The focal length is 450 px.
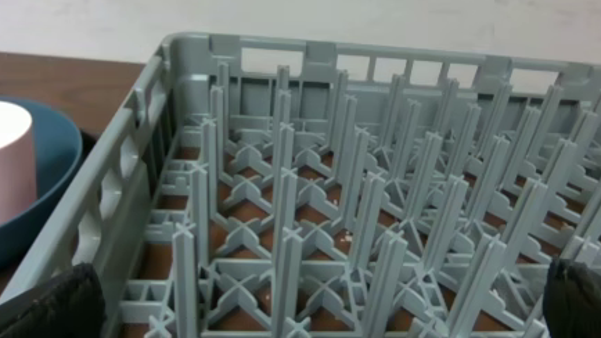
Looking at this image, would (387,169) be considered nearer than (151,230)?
No

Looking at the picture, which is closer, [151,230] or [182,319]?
[182,319]

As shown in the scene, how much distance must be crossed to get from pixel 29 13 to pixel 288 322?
52.1cm

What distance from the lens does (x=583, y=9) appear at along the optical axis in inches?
20.84

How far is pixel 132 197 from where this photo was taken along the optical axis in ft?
0.976

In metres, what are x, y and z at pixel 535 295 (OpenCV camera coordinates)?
(0.158, 0.085, 0.303)

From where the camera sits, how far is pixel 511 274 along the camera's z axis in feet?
1.023

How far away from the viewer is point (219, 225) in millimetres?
334

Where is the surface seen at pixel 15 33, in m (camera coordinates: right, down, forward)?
(-0.359, -0.170, 0.561)

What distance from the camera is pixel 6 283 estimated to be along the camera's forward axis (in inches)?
11.54

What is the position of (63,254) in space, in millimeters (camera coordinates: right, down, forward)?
(-103, 37, 201)

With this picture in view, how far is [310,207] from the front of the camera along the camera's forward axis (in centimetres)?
36.7

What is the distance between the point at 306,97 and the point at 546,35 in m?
0.339

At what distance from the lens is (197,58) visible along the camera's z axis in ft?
1.352

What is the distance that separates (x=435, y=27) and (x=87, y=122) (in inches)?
16.35

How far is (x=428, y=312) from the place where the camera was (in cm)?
28.1

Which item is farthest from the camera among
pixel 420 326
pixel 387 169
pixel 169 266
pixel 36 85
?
pixel 36 85

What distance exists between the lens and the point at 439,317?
280 millimetres

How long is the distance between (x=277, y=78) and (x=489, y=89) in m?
0.211

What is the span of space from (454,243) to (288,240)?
16.5 centimetres

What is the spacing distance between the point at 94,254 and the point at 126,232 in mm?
48

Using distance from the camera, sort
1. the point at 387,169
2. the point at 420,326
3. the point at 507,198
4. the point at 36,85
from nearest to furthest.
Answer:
the point at 420,326
the point at 507,198
the point at 387,169
the point at 36,85
